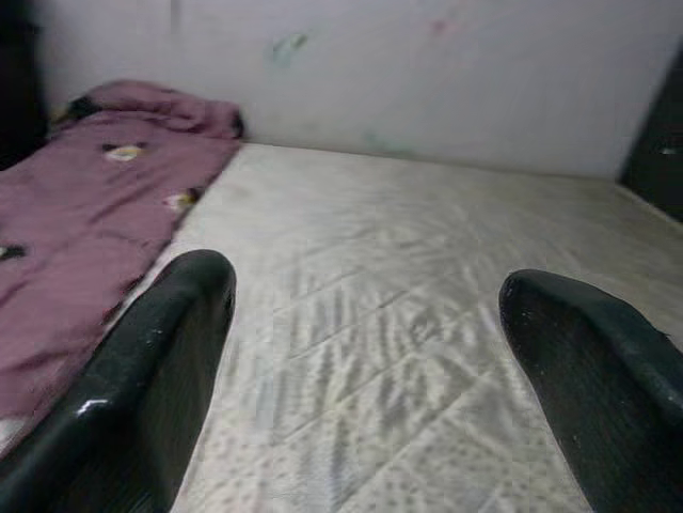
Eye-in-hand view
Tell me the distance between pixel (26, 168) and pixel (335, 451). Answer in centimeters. 91.7 cm.
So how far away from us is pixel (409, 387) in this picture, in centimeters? 57.5 cm.
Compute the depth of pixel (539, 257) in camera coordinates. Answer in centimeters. 92.6 cm.
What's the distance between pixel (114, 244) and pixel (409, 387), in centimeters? 54.9 cm.
